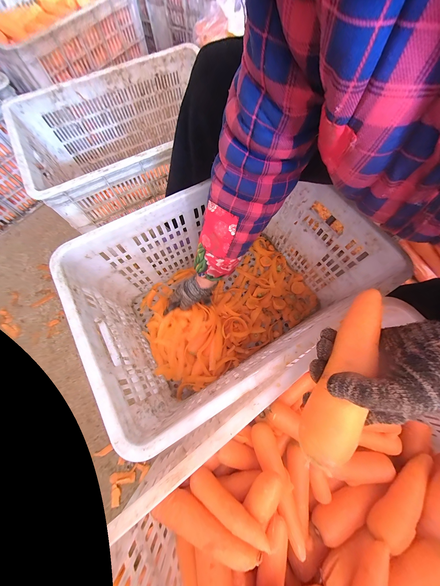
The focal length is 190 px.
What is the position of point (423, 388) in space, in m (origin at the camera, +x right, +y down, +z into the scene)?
(0.150, 0.071, 0.142)

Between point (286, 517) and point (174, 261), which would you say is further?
point (174, 261)

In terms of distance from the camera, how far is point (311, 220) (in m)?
0.444

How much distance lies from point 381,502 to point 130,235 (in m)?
0.639

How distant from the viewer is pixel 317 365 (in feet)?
0.680

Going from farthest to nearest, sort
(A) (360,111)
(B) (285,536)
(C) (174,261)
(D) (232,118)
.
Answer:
(C) (174,261) > (B) (285,536) > (D) (232,118) > (A) (360,111)

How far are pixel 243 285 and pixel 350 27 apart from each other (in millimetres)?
500

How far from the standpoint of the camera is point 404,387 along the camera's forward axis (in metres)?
0.146

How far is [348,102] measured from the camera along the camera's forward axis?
128 millimetres

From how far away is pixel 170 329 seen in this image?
18.45 inches

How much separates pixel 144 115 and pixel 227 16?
36.4 cm

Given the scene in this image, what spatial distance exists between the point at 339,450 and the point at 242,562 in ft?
0.851

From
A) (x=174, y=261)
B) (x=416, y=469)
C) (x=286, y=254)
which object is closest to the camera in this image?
(x=416, y=469)

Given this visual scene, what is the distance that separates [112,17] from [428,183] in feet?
3.558

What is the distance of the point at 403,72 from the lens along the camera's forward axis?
0.361 feet

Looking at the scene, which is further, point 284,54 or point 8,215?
point 8,215

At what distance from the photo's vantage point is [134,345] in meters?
0.432

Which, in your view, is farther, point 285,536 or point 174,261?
point 174,261

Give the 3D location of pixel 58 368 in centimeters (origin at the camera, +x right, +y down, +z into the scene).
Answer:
(-43.4, 20.4, 51.6)

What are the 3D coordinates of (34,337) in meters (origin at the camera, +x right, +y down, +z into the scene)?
(-0.521, 0.127, 0.541)

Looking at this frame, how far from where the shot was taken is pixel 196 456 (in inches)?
8.87

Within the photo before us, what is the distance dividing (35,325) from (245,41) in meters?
0.741

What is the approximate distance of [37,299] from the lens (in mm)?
585
